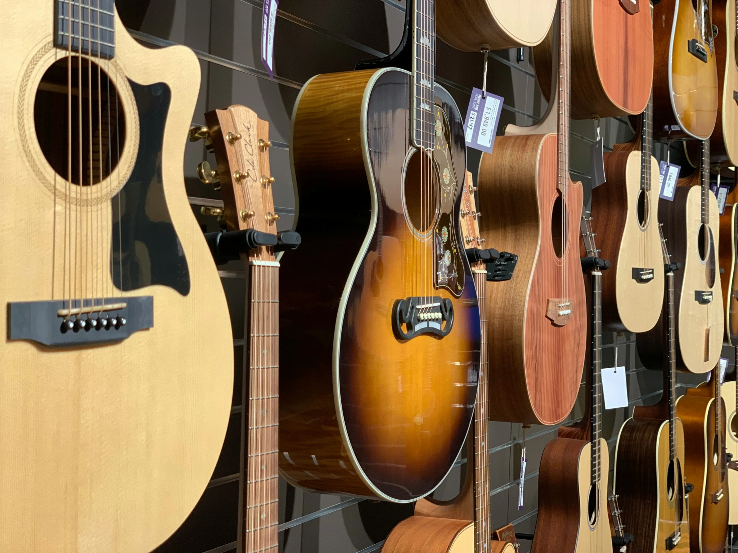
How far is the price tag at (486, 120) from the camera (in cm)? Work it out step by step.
Edge pixels: (488, 92), (475, 148)
Physical size ≈ 11.9 cm
Size in the image = √((488 − 475)² + (148 − 92)²) = 57 px
Focal length ≈ 740 px
Depth = focal length × physical size / size in the image = 740 × 11.9 / 57 = 154.5 cm
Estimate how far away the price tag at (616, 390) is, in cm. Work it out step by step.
Edge pixels: (612, 367), (616, 408)
Physical size ≈ 11.7 cm
Size in the image = √((616 − 612)² + (408 − 367)²) = 41 px
Depth = focal length × physical size / size in the image = 740 × 11.7 / 41 = 211.2 cm
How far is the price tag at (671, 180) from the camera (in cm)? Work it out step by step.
Edge pixels: (670, 163), (662, 198)
Physical size ≈ 11.9 cm
Size in the image = √((670 − 662)² + (198 − 163)²) = 36 px
Depth = focal length × physical size / size in the image = 740 × 11.9 / 36 = 244.6 cm
